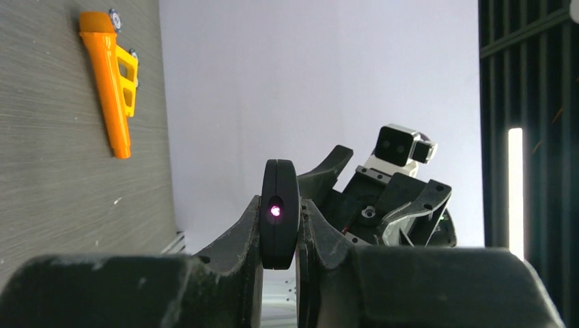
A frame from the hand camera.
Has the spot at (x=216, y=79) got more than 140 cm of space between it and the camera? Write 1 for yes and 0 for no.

0

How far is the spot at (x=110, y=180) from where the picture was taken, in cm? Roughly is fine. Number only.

51

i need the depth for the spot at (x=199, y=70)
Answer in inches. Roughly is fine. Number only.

33

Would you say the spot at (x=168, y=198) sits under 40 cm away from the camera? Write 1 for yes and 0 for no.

0

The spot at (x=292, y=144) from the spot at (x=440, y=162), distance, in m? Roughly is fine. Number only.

0.45

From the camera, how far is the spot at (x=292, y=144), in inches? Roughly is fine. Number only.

34

